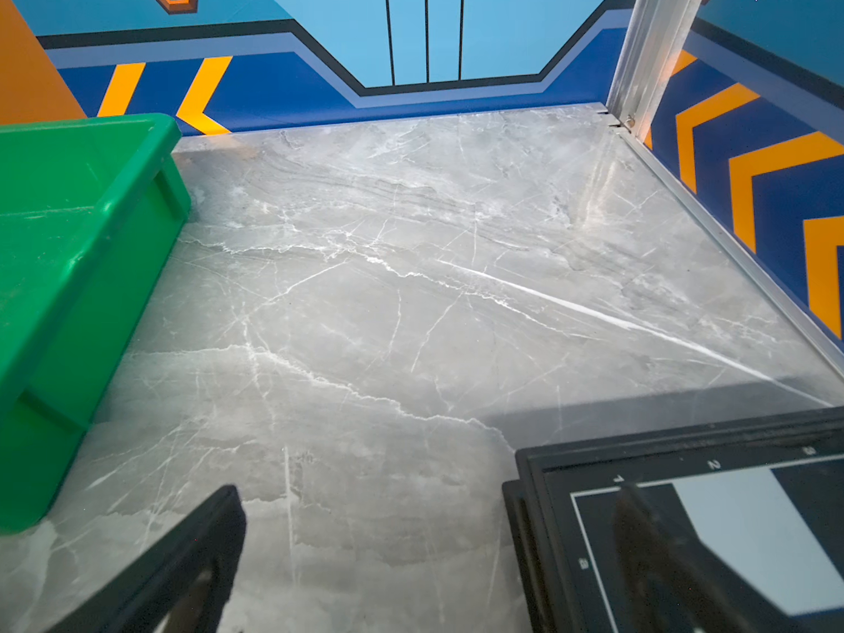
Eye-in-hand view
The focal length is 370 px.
(1) To point the jaws dead-on at the black-and-grey checkered board at 770,515, how much should they move horizontally and vertically in the end effector's frame (centimeters)? Positive means right and up.
Solution: [11.1, -2.7]
(2) Would the black-and-grey checkered board at 770,515 remain out ahead of the end effector after it moves 0.7 cm forward?
Solution: Yep.
